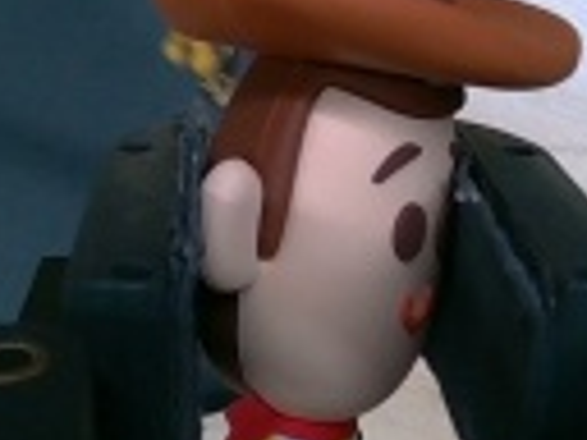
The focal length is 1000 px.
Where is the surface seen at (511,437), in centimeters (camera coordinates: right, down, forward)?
(1.8, 1.8, 8.3)

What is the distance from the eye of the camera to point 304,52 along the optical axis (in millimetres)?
89

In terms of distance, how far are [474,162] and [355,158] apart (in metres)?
0.016

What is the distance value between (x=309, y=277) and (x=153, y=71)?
230 mm

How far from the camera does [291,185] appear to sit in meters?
0.091

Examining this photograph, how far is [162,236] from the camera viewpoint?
0.082m

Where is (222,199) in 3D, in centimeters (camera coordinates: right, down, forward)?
(-0.7, -0.2, 9.0)

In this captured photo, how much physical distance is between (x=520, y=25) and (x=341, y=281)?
2.7cm

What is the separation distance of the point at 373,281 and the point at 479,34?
2.4 centimetres

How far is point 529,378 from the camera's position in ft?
0.260

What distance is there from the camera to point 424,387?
315mm

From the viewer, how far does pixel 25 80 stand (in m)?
0.309

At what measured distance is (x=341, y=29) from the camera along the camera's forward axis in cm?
8.5

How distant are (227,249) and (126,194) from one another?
0.010m

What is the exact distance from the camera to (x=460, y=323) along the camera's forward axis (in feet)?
0.316

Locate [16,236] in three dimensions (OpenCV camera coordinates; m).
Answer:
(-0.087, 0.005, 0.309)

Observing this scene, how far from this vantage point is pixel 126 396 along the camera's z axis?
7.8 centimetres
